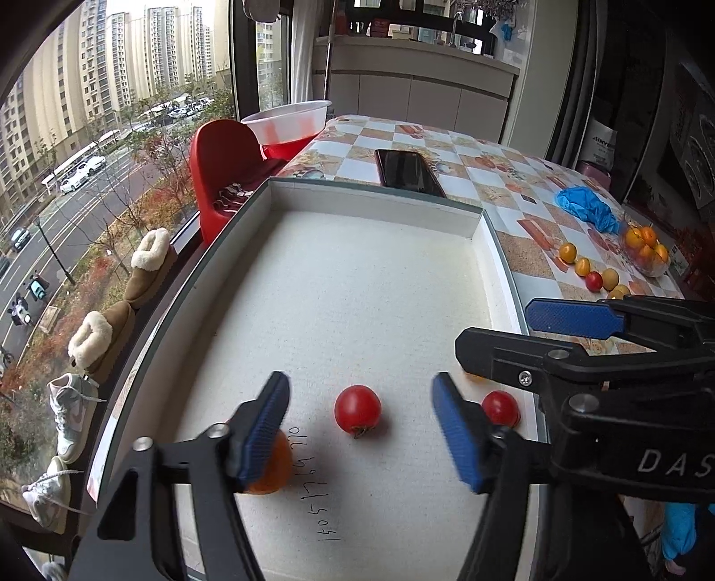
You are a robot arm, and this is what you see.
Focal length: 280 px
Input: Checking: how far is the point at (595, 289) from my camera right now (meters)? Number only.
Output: 0.22
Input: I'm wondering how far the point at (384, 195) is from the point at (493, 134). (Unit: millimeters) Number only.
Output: 1590
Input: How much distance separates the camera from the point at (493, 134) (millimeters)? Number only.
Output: 1279
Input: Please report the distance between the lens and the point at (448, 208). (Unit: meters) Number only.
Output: 0.24
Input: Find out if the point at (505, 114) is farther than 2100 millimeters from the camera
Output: no
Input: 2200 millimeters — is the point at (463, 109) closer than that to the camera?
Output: yes
